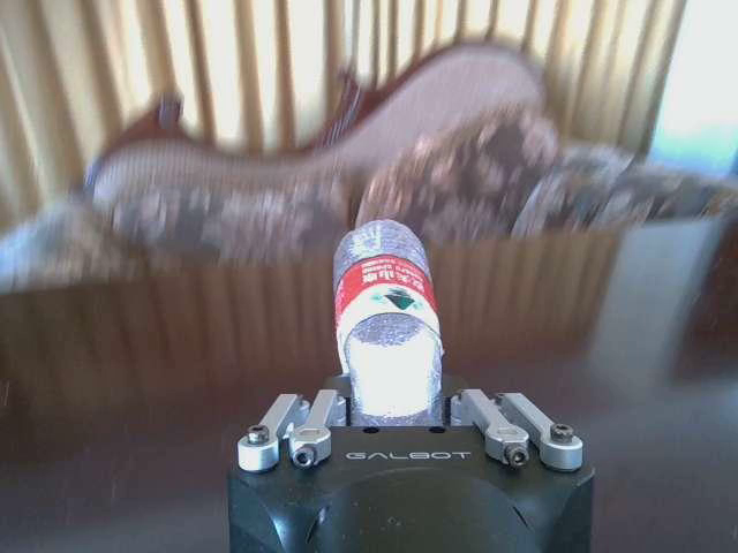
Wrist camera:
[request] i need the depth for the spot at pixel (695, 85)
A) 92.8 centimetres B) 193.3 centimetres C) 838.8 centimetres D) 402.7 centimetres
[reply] B
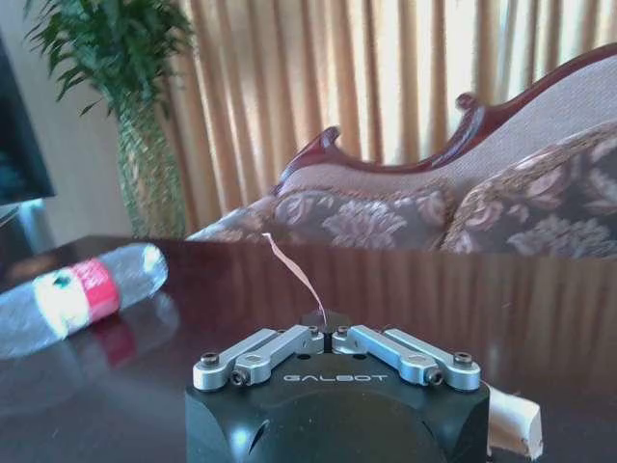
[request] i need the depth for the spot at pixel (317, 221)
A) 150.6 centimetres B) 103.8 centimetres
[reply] A
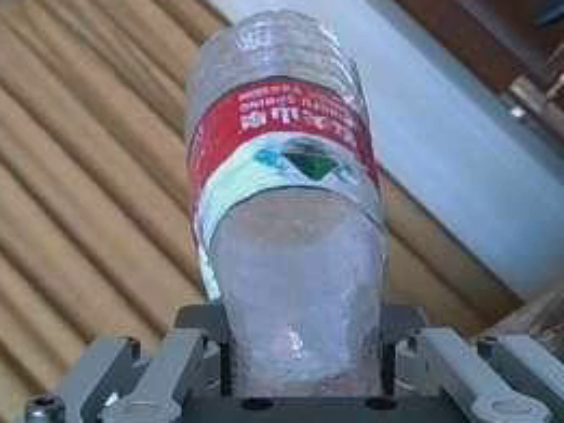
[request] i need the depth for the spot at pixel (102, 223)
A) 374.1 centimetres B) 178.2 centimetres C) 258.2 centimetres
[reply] C
